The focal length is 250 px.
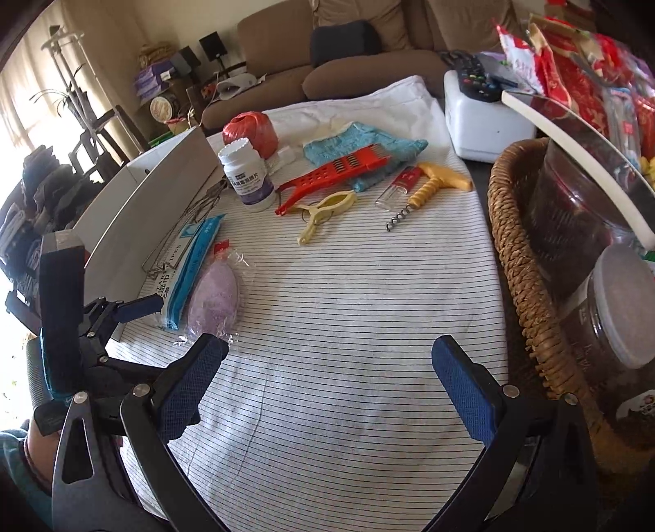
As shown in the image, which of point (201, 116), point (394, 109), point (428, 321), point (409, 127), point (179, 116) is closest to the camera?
point (428, 321)

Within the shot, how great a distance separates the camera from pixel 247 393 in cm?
18.6

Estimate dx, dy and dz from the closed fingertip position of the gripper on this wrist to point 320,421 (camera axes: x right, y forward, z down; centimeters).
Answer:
(-0.5, 3.0, 7.9)

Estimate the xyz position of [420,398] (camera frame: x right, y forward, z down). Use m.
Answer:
(0.066, 0.150, 0.094)

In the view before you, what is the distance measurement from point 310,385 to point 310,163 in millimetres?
314

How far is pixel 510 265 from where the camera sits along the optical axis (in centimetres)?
11.3

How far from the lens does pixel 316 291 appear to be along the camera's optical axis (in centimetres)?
22.9

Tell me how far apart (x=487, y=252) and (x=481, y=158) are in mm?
160

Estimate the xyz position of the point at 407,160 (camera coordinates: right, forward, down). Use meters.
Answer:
(0.104, 0.290, -0.131)

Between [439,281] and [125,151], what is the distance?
7.061 feet

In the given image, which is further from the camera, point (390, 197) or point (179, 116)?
point (179, 116)

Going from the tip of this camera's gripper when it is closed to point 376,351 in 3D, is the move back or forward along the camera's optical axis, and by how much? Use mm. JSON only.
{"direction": "forward", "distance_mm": 53}

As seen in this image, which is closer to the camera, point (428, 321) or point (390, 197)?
point (428, 321)

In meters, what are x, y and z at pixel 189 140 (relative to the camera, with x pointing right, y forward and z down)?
(-0.256, 0.385, -0.231)

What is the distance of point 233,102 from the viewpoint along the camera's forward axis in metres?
1.017

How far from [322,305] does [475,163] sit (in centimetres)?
27.3

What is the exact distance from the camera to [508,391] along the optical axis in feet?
0.202

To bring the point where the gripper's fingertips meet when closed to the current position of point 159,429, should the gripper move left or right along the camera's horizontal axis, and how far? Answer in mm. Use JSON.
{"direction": "left", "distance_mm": 53}

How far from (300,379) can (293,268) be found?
0.367ft

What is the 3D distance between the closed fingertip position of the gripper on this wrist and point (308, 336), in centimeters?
8.1

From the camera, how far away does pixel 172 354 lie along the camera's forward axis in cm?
22.7

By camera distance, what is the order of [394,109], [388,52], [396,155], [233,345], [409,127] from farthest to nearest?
1. [388,52]
2. [394,109]
3. [409,127]
4. [396,155]
5. [233,345]

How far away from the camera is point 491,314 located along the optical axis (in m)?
0.166

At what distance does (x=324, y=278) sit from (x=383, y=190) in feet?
0.437

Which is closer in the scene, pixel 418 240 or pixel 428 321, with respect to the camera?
pixel 428 321

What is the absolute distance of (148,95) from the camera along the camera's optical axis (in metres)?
1.323

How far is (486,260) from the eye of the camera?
194mm
